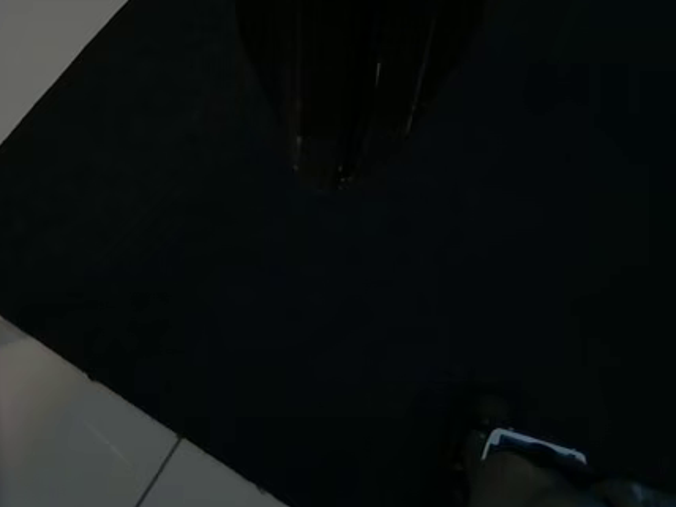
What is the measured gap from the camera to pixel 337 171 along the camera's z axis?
3.55 inches

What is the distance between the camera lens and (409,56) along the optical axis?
72 millimetres

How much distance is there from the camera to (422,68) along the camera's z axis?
7.4cm

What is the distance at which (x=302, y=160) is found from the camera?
8.9 centimetres

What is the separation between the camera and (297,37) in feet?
0.230

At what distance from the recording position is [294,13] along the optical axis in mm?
68

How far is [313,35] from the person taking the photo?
7.0 cm
